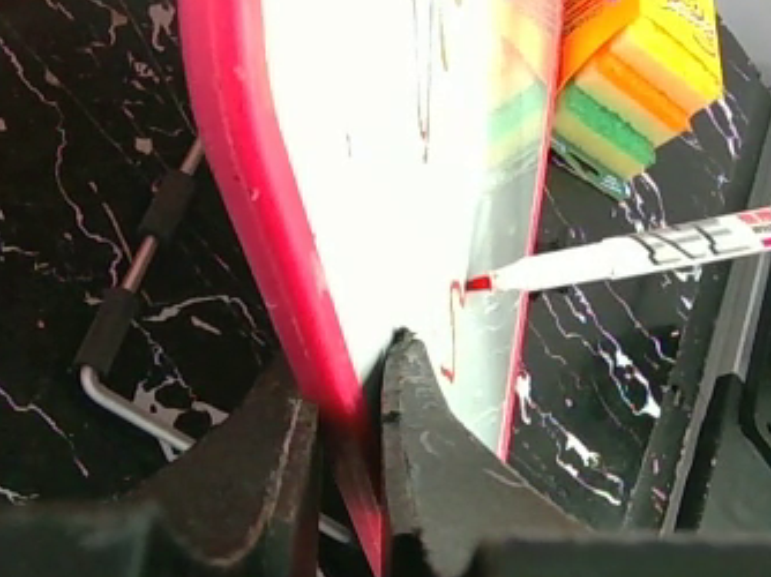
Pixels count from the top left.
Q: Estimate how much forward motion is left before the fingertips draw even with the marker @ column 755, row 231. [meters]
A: Roughly 0.06 meters.
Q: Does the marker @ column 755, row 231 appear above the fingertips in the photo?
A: Yes.
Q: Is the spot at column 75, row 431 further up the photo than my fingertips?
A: No.
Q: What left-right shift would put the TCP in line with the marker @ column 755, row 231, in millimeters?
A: Looks like 97 millimeters right.
